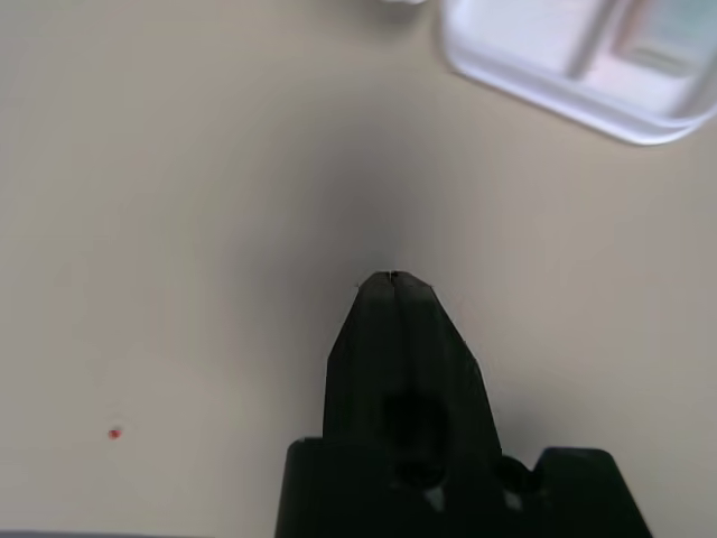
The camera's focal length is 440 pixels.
Prompt: How do point (21, 77) and point (410, 183) compare, which is closer to the camera?
Response: point (410, 183)

Prompt: depth from camera for point (557, 198)
Round it.
Response: 14 centimeters

Prompt: What is the depth value of point (515, 322)? Round it.
Response: 14 centimeters

